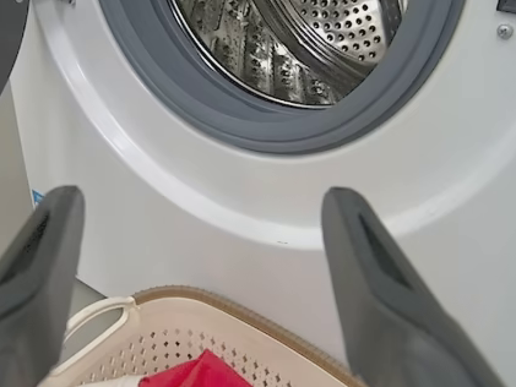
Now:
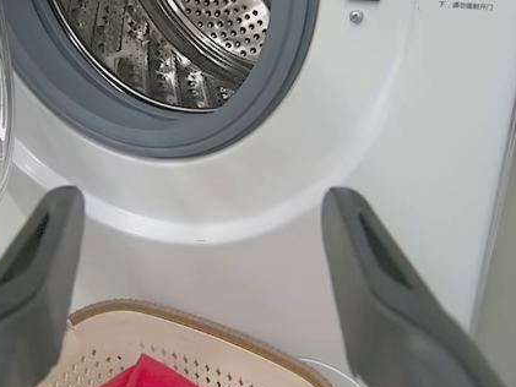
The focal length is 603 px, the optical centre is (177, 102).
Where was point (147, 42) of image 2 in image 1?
[246, 24]
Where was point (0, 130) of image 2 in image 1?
[90, 98]
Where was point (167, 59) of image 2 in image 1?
[263, 44]
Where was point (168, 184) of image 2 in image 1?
[256, 177]
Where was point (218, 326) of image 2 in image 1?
[286, 330]
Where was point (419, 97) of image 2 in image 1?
out of view
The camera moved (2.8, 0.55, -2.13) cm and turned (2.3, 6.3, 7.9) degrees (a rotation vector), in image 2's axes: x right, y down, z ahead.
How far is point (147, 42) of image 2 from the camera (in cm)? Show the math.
Match in image 1: (246, 24)
Lens distortion: small
With the camera's turn undone = (246, 24) rotated by (-2.3, -6.3, -7.9) degrees = (170, 45)
Disparity in x = 170 - 147 = 23 px
Pixels from centre = 170 - 177 = -7 px
Depth = (focal length * move right - pixels from centre * move ahead) / disparity = (603 * 2.8 - (-7) * (-2.13)) / 23 = (1688.4 - 14.91) / 23 = 1673.49 / 23 = 72.8 cm
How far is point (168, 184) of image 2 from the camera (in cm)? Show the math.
Match in image 1: (256, 177)
Lens distortion: small
With the camera's turn undone = (256, 177) rotated by (-2.3, -6.3, -7.9) degrees = (201, 194)
Disparity in x = 201 - 168 = 33 px
Pixels from centre = 201 - 177 = 24 px
Depth = (focal length * move right - pixels from centre * move ahead) / disparity = (603 * 2.8 - 24 * (-2.13)) / 33 = (1688.4 - (-51.12)) / 33 = 1739.52 / 33 = 52.7 cm
